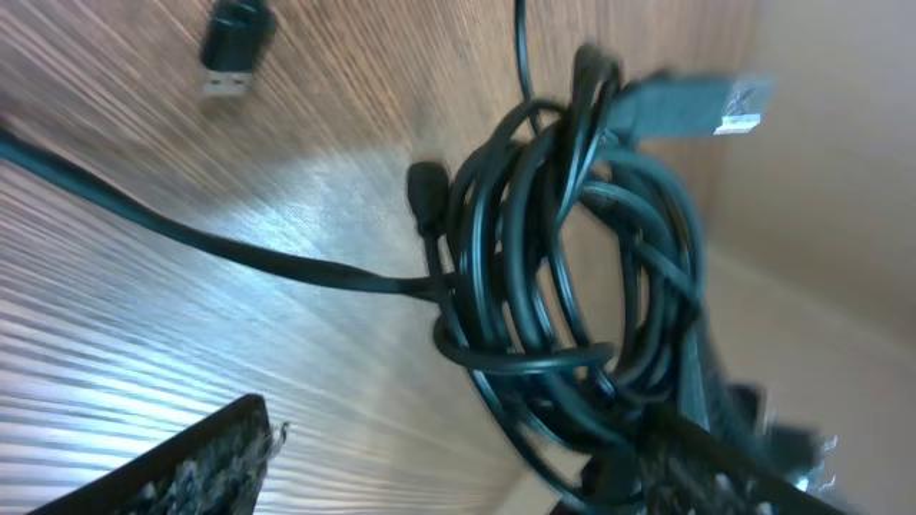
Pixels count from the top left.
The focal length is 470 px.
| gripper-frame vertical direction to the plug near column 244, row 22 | up |
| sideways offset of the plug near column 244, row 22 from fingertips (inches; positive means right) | -3 |
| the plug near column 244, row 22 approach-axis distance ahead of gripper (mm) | 92 |
